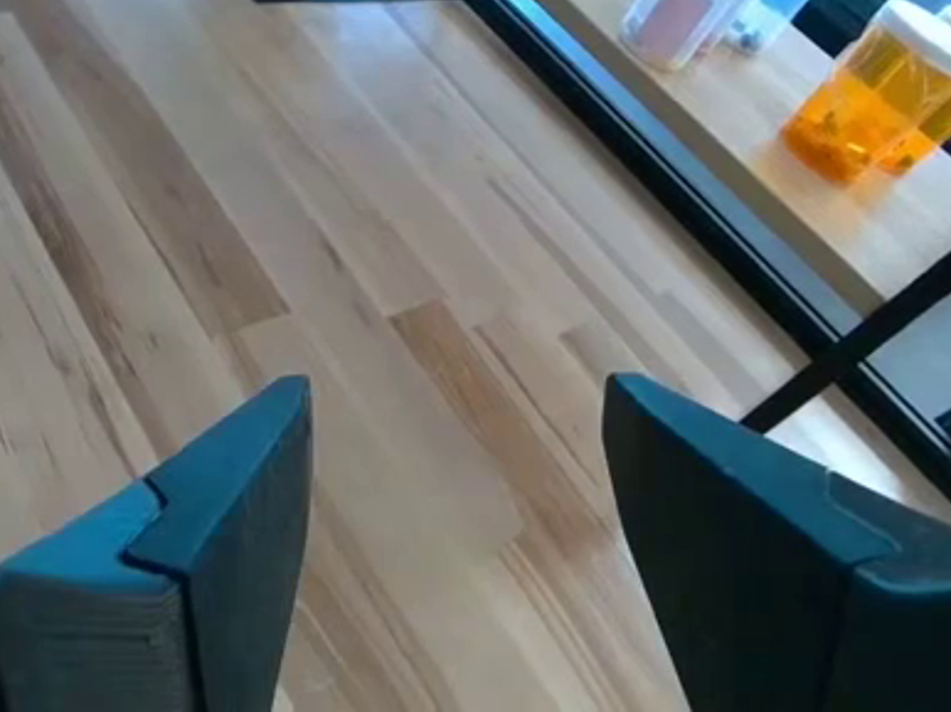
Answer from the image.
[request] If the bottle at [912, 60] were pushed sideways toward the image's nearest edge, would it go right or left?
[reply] right
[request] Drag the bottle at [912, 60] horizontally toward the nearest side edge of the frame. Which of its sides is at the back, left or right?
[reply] left
